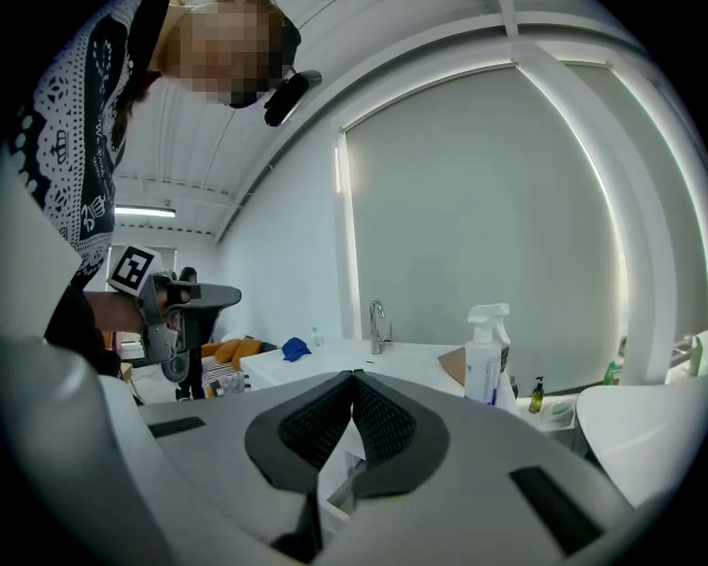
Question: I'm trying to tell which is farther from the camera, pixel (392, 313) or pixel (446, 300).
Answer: Pixel (392, 313).

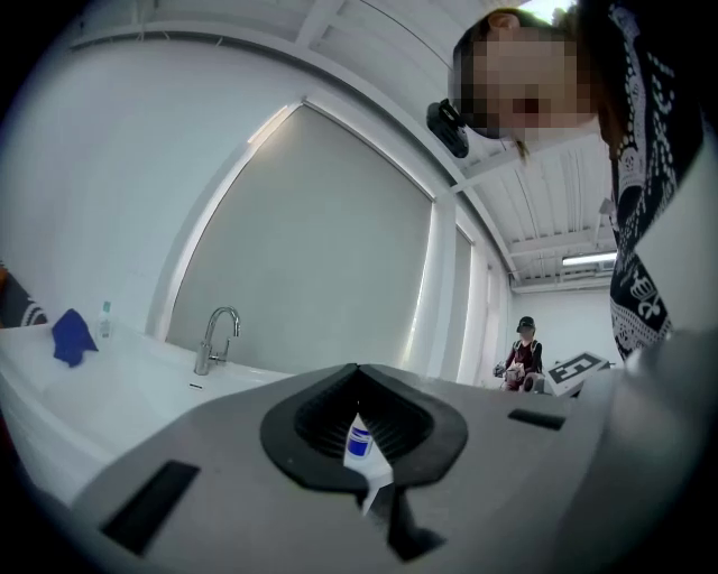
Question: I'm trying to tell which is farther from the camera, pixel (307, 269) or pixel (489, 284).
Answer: Pixel (489, 284).

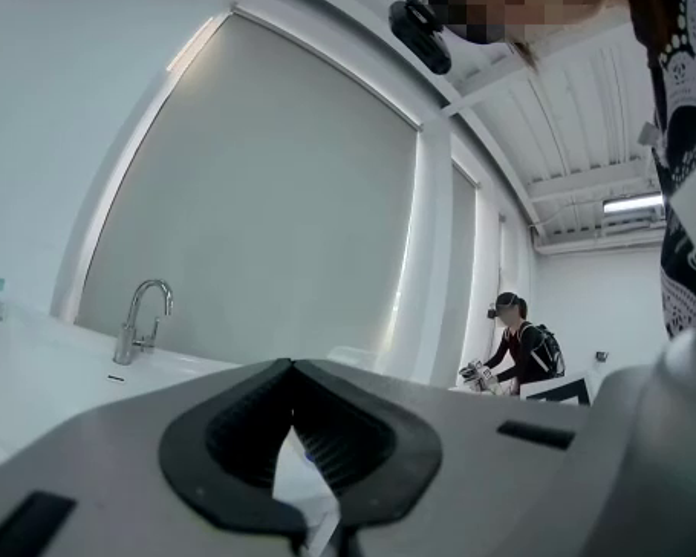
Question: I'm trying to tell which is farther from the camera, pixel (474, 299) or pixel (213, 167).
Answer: Pixel (474, 299).

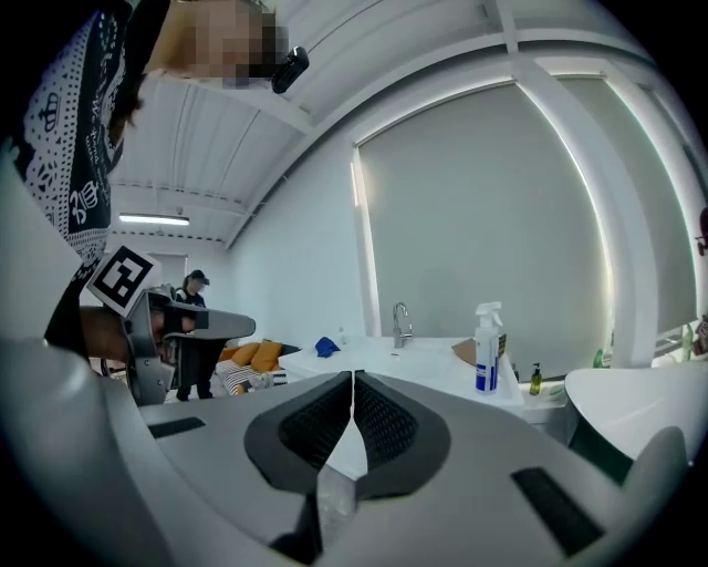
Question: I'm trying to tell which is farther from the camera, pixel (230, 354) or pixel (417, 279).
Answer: Pixel (230, 354).

